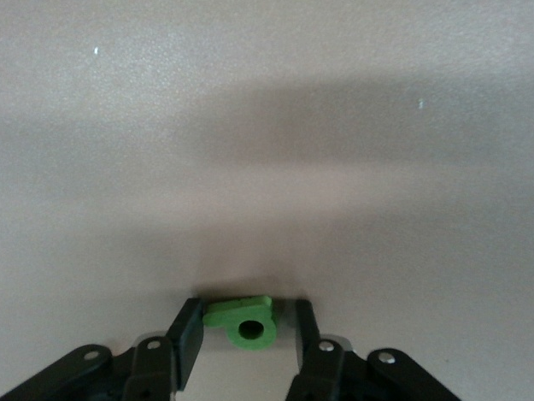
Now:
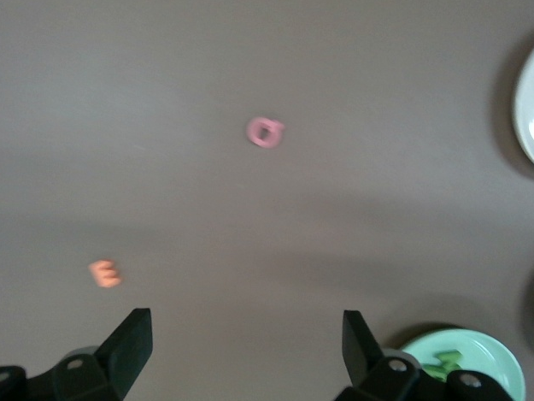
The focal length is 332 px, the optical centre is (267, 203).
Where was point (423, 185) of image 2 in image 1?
out of view
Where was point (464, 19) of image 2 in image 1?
out of view
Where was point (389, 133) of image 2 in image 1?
out of view
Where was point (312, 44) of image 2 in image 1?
out of view
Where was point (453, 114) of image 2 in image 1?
out of view
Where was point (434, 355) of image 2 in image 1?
out of view
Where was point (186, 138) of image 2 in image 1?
out of view
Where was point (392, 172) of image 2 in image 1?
out of view
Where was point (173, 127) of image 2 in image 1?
out of view
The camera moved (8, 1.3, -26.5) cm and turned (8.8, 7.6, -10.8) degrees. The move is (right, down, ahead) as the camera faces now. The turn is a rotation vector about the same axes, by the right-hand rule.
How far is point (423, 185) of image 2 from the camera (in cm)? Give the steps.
Same point in image 1: out of view, so can't triangulate
Estimated depth: about 41.3 cm
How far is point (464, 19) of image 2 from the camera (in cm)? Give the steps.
Same point in image 1: out of view, so can't triangulate
Estimated depth: about 38.5 cm
